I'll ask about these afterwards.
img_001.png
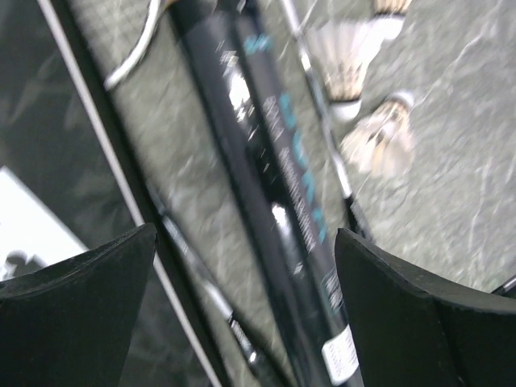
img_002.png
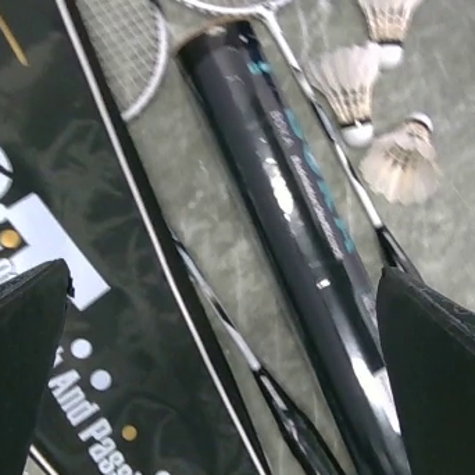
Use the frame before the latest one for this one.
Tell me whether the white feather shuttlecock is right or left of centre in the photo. right
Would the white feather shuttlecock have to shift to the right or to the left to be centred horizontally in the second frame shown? left
